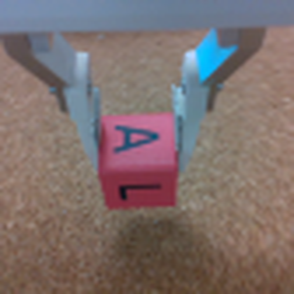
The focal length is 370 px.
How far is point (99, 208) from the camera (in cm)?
23.7
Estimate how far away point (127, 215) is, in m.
0.231
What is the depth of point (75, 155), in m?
0.272
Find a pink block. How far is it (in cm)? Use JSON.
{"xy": [138, 162], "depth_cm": 17.2}
